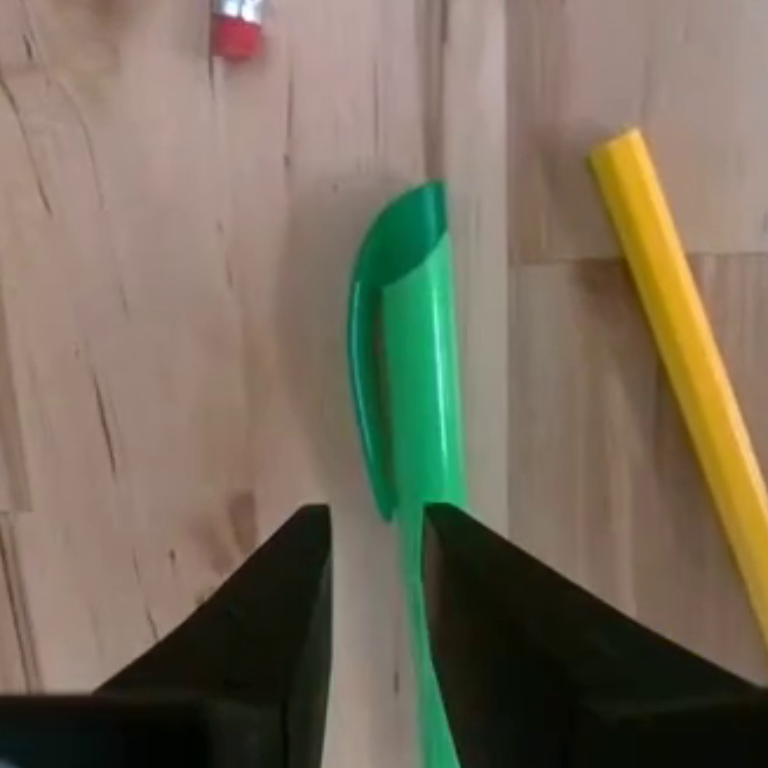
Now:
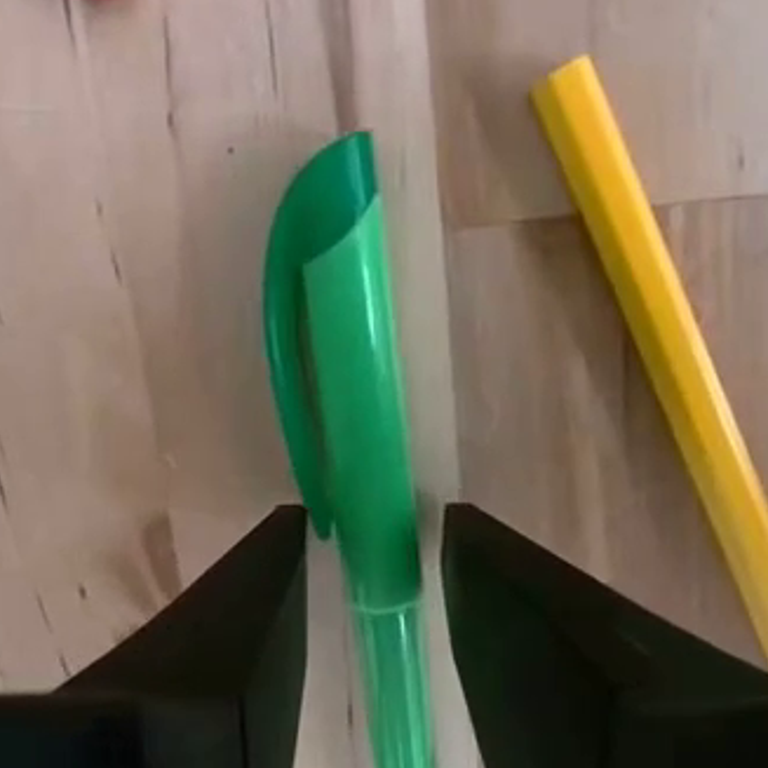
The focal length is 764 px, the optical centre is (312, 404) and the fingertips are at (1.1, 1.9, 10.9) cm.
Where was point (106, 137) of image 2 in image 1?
[232, 171]
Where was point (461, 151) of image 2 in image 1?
[527, 200]
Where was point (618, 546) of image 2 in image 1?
[642, 544]
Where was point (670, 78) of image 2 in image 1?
[708, 151]
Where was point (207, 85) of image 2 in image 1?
[321, 134]
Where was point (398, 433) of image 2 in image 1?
[453, 434]
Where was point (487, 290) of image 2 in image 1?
[542, 316]
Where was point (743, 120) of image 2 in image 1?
out of view
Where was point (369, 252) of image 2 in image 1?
[439, 280]
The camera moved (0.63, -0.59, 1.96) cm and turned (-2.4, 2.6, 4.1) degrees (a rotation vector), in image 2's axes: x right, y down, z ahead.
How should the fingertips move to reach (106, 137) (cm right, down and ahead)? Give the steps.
Same point in image 1: (232, 171)
Lens distortion: small
With the camera's turn undone = (232, 171) rotated by (2.4, -2.6, -4.1) degrees = (177, 142)
Parallax in x = 177 - 106 = 71 px
Pixels from centre = 177 - 312 = -135 px
Depth = (focal length * move right - pixels from centre * move ahead) / parallax = (764 * 0.63 - (-135) * 1.96) / 71 = (481.32 - (-264.6)) / 71 = 745.92 / 71 = 10.5 cm
Right of the camera = (x - centre x) * depth / focal length = (106 - 312) * 10.5 / 764 = -2.8 cm
Down from the camera = (y - centre y) * depth / focal length = (137 - 404) * 10.5 / 764 = -3.7 cm
From the fingertips = (right, down, depth) - fingertips = (-2.8, -3.7, 10.5) - (1.1, 1.9, 10.9) = (-3.9, -5.6, -0.4) cm
Would the fingertips close on that exact spot? no
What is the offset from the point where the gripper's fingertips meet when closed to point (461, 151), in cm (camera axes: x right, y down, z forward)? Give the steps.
Same point in image 1: (527, 200)
Lens distortion: small
With the camera's turn undone = (527, 200) rotated by (2.4, -2.6, -4.1) degrees = (476, 154)
Parallax in x = 476 - 461 = 15 px
Pixels from centre = 476 - 312 = 164 px
Depth = (focal length * move right - pixels from centre * move ahead) / parallax = (764 * 0.63 - 164 * 1.96) / 15 = (481.32 - 321.44) / 15 = 159.88 / 15 = 10.7 cm
Right of the camera = (x - centre x) * depth / focal length = (461 - 312) * 10.7 / 764 = 2.1 cm
Down from the camera = (y - centre y) * depth / focal length = (151 - 404) * 10.7 / 764 = -3.5 cm
From the fingertips = (right, down, depth) - fingertips = (2.1, -3.5, 10.7) - (1.1, 1.9, 10.9) = (1.0, -5.4, -0.2) cm
Would the fingertips close on that exact spot? no
